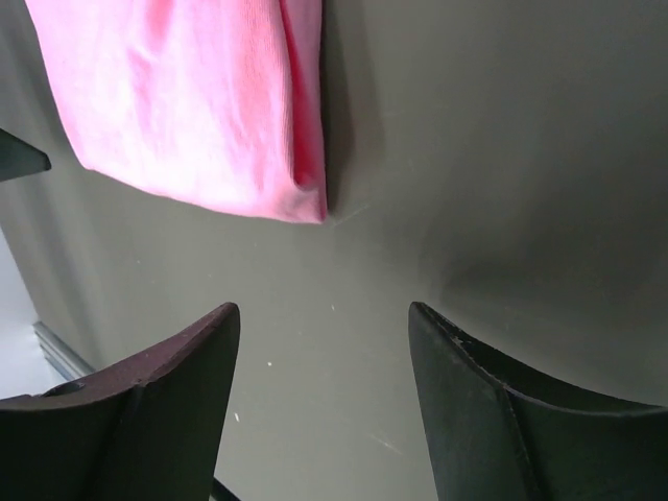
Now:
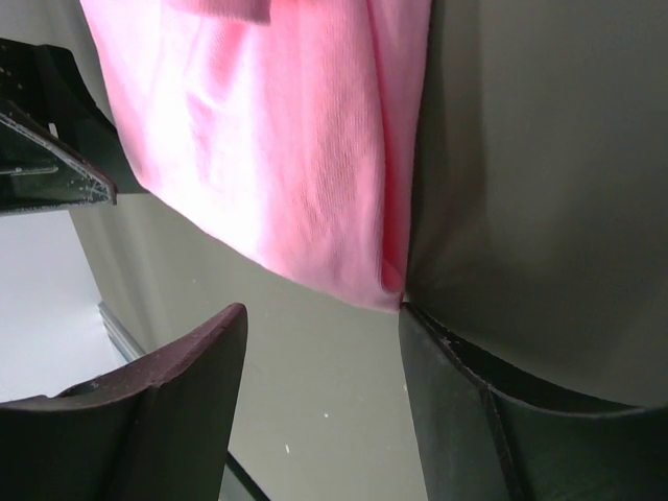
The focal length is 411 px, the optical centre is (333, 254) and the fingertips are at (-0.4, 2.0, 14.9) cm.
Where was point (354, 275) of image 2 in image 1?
[274, 180]
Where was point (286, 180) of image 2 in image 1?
[214, 104]
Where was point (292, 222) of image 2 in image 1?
[222, 143]
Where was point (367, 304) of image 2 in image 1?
[289, 215]
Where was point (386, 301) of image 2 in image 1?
[302, 198]
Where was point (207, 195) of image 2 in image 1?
[148, 146]
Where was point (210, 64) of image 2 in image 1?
[147, 16]
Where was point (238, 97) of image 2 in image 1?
[172, 47]
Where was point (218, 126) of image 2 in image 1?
[156, 76]
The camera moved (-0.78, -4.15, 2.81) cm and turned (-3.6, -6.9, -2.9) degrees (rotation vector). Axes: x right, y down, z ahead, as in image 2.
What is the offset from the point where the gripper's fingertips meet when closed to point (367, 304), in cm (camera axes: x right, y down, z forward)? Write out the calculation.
Same point in image 1: (289, 215)
Lens distortion: small
Without the rotation = (289, 215) rotated by (3.6, 6.9, 2.9) degrees = (341, 188)
Parallax in y = 188 - 304 = -116 px
Pixels from centre = 188 - 254 = -66 px
Depth = (focal length × move down - pixels from centre × move ahead) / parallax = (411 × (-4.15) - (-66) × 2.81) / (-116) = (-1705.65 - (-185.46)) / (-116) = -1520.19 / (-116) = 13.1 cm
Right of the camera = (x - centre x) × depth / focal length = (367 - 333) × 13.1 / 411 = 1.1 cm
Down from the camera = (y - centre y) × depth / focal length = (304 - 254) × 13.1 / 411 = 1.6 cm
From the fingertips = (right, down, depth) - fingertips = (1.1, 1.6, 13.1) - (-0.4, 2.0, 14.9) = (1.5, -0.4, -1.8) cm
Between the fingers? maybe
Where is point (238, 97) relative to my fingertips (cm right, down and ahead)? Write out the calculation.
Same point in image 1: (172, 47)
Lens distortion: small
Without the rotation = (172, 47) rotated by (3.6, 6.9, 2.9) degrees = (233, 15)
Parallax in y = 15 - 97 = -82 px
Pixels from centre = 15 - 254 = -239 px
Depth = (focal length × move down - pixels from centre × move ahead) / parallax = (411 × (-4.15) - (-239) × 2.81) / (-82) = (-1705.65 - (-671.59)) / (-82) = -1034.06 / (-82) = 12.6 cm
Right of the camera = (x - centre x) × depth / focal length = (238 - 333) × 12.6 / 411 = -2.9 cm
Down from the camera = (y - centre y) × depth / focal length = (97 - 254) × 12.6 / 411 = -4.8 cm
From the fingertips = (right, down, depth) - fingertips = (-2.9, -4.8, 12.6) - (-0.4, 2.0, 14.9) = (-2.5, -6.8, -2.3) cm
Between the fingers? no
